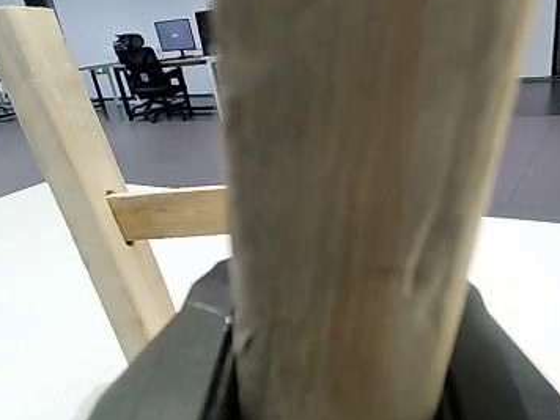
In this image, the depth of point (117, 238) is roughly 228 mm.
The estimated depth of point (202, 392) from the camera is 60 mm.
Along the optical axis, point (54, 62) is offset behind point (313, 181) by 150 mm.
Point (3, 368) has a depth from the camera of 379 mm.
